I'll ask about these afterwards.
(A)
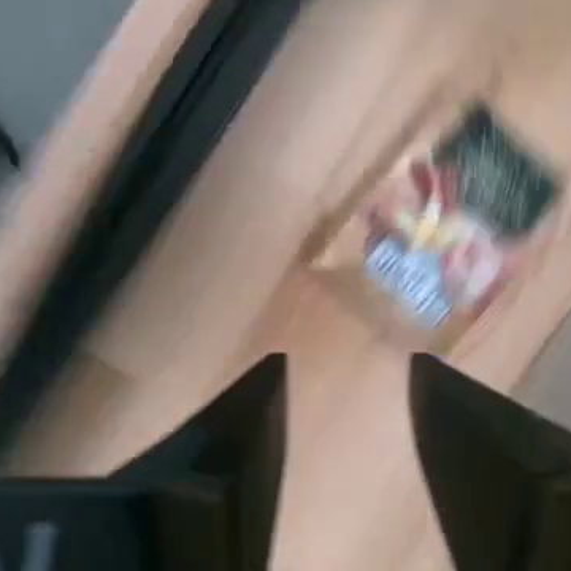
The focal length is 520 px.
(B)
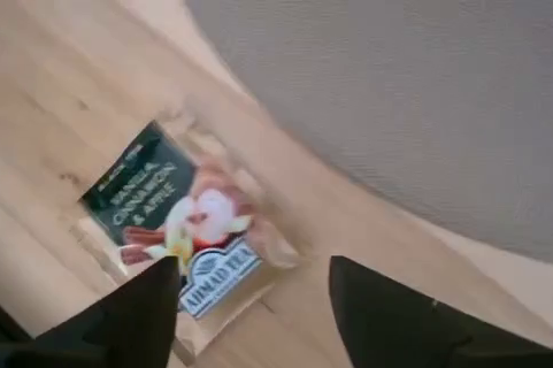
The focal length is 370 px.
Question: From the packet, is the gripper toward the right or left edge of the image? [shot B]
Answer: right

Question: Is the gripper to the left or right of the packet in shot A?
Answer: left

